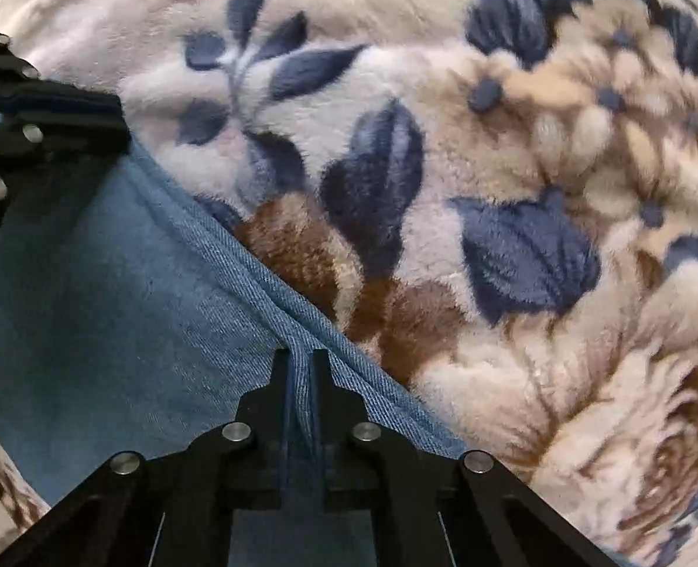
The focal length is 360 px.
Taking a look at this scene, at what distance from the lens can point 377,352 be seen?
4.82 inches

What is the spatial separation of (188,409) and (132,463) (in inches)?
2.62

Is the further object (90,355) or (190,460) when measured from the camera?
(90,355)

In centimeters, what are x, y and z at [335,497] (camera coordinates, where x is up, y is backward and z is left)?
(-4.5, -6.6, 0.1)

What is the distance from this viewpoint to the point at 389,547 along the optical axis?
53mm

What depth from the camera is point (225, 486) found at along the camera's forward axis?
0.063m

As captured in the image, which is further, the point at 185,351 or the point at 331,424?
the point at 185,351

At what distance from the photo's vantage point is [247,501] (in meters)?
0.063

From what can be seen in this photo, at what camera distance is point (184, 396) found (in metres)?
0.124

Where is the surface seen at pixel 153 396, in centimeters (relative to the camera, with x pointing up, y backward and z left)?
(-4.7, -12.7, 7.8)

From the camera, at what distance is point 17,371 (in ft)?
0.432

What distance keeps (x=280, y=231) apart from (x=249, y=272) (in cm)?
1.8

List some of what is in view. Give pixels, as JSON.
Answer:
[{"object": "plush fleece blanket", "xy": [509, 151]}]

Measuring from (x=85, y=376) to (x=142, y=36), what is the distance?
164 mm

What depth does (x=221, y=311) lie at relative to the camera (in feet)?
0.394

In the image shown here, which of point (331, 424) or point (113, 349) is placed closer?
point (331, 424)

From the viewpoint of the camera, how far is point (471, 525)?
59 mm

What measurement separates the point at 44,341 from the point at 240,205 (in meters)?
0.129
